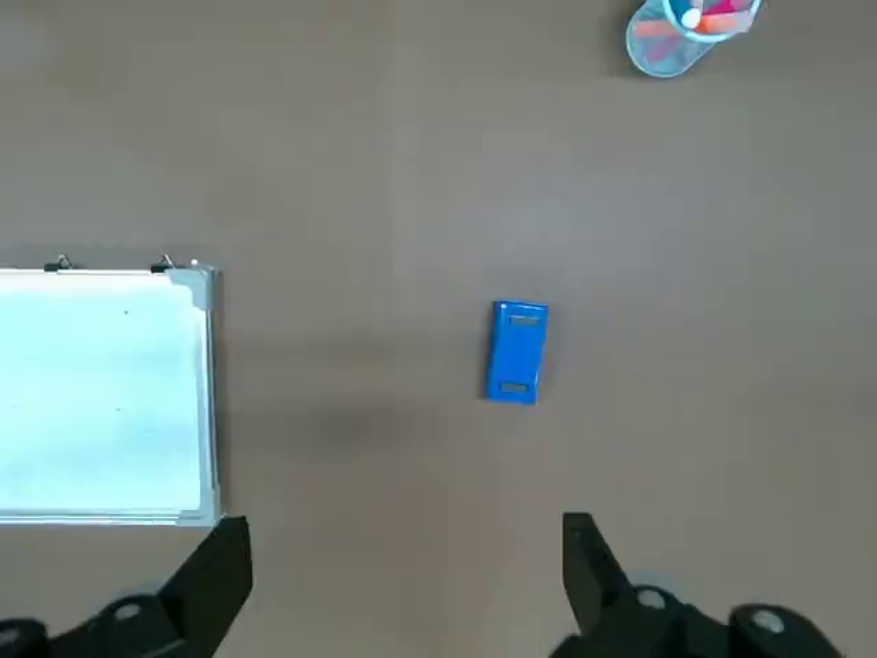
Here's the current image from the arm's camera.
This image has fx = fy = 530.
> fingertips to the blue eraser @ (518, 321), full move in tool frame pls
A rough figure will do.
9 cm right, 2 cm up, 41 cm forward
